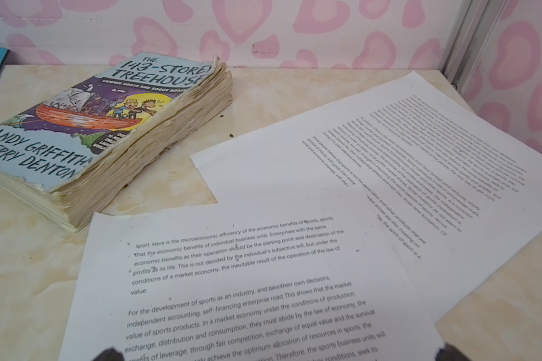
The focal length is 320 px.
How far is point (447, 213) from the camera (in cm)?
25.1
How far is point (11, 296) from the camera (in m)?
0.191
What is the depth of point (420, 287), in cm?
20.7
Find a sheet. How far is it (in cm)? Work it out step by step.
Location: (253, 305)
Opposite edges: (65, 333), (434, 327)
Size in the image = sqrt((434 - 65)^2 + (333 - 327)^2) = 369 px
Physical size: about 21.3 cm
Distance = focal length * physical size / size in the image = 320 * 21.3 / 369 = 18.5 cm
